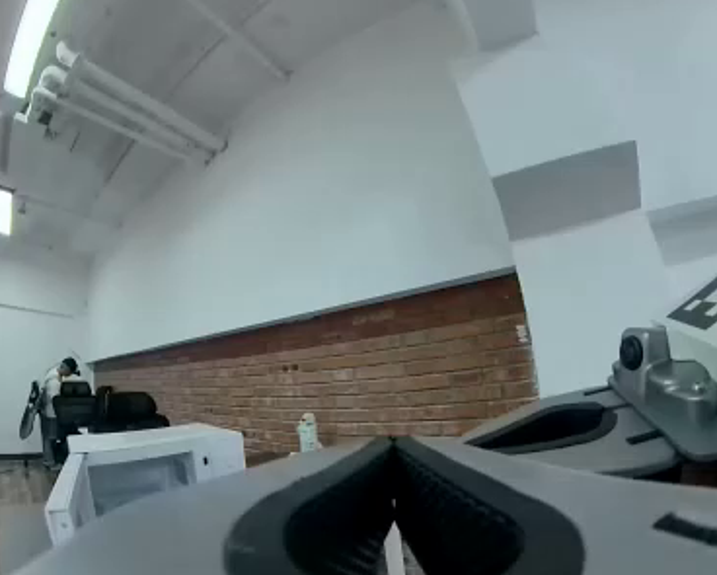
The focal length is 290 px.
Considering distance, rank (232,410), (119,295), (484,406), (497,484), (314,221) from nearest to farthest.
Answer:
(497,484) → (484,406) → (314,221) → (232,410) → (119,295)

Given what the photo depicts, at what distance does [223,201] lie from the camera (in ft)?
6.131

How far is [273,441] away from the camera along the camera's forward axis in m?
1.458

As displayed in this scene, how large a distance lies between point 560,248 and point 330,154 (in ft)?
3.694

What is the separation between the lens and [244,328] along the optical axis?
1547 millimetres

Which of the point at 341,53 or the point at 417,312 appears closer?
the point at 417,312

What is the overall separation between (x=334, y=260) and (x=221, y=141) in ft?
5.159

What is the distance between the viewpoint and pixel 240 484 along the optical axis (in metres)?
0.070

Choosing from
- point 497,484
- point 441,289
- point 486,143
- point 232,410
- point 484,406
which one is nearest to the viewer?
point 497,484

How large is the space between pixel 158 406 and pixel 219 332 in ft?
4.508

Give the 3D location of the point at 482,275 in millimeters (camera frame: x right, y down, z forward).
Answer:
(415, -41, 932)

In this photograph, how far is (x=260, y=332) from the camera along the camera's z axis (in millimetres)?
1632

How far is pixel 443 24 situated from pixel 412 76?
0.408 meters

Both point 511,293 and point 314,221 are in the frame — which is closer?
point 511,293

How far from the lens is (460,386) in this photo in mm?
1013

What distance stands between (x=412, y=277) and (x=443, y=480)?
0.996 metres

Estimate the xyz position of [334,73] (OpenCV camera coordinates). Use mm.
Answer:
(-167, -1283, 1542)

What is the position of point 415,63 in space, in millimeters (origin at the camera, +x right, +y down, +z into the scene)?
(263, -1116, 1234)

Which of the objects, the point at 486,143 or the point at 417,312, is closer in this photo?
the point at 486,143

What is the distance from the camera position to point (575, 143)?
612mm

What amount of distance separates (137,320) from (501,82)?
316.2 centimetres

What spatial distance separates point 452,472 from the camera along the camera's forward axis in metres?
0.074

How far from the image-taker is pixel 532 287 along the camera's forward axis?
2.517 feet
